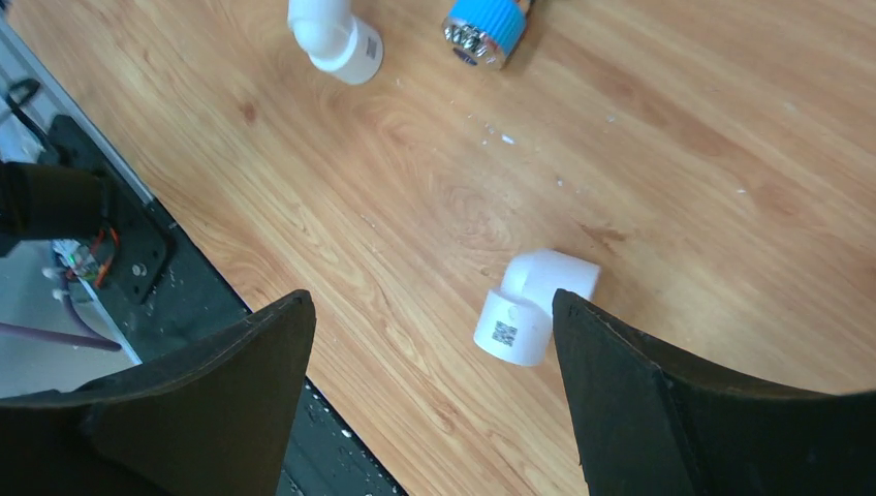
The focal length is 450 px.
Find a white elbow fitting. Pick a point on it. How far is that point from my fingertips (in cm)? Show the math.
Where the fingertips would meet: at (415, 299), depth ≈ 14.9 cm
White elbow fitting: at (515, 324), depth ≈ 21.3 cm
Ahead = object depth - fingertip depth = 21.3 - 14.9 = 6.4 cm
Right of the fingertips ≈ 4.6 cm
Down from the fingertips ≈ 2.0 cm
Total distance = √(ahead² + right² + down²) = √(6.4² + 4.6² + 2.0²) = 8.1 cm
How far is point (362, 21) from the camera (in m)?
0.258
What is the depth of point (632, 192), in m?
0.222
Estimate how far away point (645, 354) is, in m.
0.087
